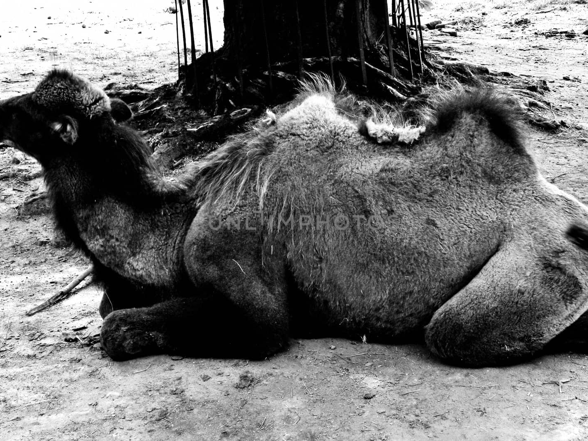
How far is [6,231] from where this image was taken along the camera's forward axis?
7121 millimetres

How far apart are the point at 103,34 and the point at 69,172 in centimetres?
1149

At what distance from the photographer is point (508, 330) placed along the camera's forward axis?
3903 millimetres

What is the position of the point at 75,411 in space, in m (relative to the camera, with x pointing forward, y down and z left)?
(3.69, 1.10, 1.25)

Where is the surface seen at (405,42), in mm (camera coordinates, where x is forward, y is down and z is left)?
(8707, -2430, -1528)

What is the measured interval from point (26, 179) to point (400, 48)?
519 centimetres

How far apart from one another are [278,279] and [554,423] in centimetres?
195

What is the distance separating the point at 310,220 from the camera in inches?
172

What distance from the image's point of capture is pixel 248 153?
461cm

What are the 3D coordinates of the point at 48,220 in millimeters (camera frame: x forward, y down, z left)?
(7347, 5, 2809)

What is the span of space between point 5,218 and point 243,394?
485 centimetres

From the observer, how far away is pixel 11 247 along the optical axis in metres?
6.79

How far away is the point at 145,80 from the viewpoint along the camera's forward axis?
1103cm

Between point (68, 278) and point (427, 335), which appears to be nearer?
point (427, 335)

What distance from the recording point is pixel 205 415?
3.57 meters

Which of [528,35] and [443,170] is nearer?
[443,170]

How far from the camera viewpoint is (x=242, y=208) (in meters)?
4.45

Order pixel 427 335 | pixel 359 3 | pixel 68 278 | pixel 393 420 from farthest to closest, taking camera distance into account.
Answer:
pixel 359 3 > pixel 68 278 > pixel 427 335 > pixel 393 420

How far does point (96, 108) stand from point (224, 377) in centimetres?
220

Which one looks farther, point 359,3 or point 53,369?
point 359,3

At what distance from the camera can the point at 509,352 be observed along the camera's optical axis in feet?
12.8

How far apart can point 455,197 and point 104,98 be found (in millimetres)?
2679

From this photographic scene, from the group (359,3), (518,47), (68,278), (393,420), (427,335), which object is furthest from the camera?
(518,47)
